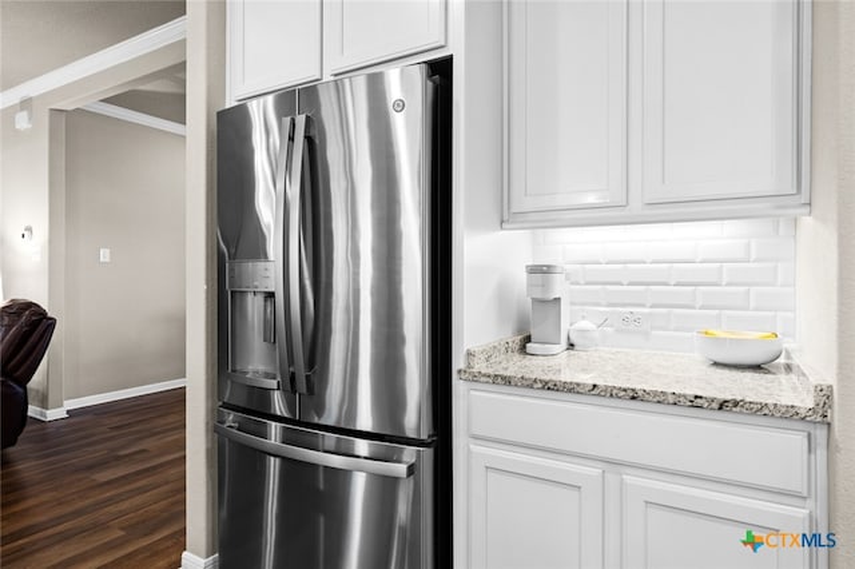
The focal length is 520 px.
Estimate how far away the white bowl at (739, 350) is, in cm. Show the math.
Opposite edges: (697, 346), (783, 350)
Real span ≈ 25.7 cm
Span in pixels = √((783 - 697)² + (350 - 346)²) = 86 px
Distance = focal length · real span / span in pixels = 520 · 25.7 / 86 = 155.4 cm
